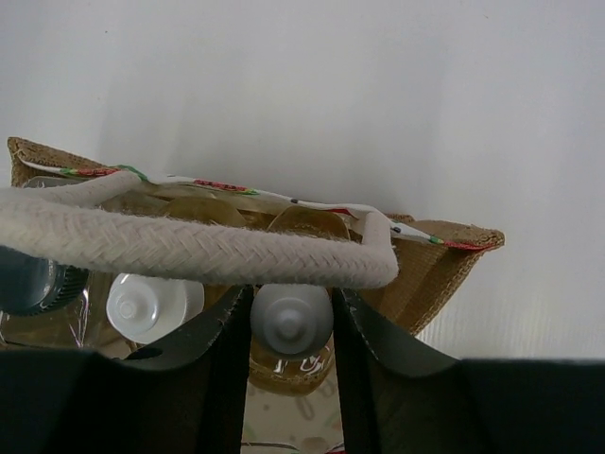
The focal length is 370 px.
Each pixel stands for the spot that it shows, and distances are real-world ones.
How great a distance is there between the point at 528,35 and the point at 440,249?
0.263m

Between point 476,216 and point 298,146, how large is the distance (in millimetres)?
160

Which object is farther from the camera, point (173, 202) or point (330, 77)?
point (330, 77)

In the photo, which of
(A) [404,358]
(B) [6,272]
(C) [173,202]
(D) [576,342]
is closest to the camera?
(A) [404,358]

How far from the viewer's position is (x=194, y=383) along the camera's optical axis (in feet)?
0.199

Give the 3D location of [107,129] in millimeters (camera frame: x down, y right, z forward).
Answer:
(-88, -170, 321)

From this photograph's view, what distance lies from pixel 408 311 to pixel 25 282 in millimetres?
158

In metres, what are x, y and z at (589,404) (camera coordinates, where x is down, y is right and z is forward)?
(0.015, 0.025, 0.032)

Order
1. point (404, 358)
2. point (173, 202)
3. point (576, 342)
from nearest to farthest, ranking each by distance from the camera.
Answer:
point (404, 358), point (173, 202), point (576, 342)

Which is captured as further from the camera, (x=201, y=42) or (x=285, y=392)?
(x=201, y=42)

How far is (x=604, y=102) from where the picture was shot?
307mm

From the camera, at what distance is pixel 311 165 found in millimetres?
313

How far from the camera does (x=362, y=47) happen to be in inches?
12.47

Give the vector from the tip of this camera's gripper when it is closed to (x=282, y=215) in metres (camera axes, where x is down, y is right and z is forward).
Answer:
(-0.027, -0.005, 0.015)

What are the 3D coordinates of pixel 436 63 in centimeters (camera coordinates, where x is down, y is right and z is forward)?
(-14.2, 11.4, 31.4)

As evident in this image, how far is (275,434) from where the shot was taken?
196mm

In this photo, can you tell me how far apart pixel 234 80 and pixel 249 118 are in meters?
0.036

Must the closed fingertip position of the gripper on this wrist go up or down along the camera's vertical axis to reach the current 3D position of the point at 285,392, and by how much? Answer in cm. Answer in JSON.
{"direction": "down", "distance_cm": 5.4}

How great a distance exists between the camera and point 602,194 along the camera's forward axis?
0.995ft

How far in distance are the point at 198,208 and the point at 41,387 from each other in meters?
0.138

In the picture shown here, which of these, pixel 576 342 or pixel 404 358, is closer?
pixel 404 358

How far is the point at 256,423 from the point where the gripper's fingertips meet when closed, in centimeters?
10.5

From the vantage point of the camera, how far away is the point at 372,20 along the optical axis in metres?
0.318

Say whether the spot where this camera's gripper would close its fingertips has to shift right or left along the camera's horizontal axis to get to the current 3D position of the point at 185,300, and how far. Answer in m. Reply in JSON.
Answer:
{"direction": "left", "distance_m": 0.039}

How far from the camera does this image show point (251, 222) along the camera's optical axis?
17.0 cm

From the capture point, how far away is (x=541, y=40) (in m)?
0.312
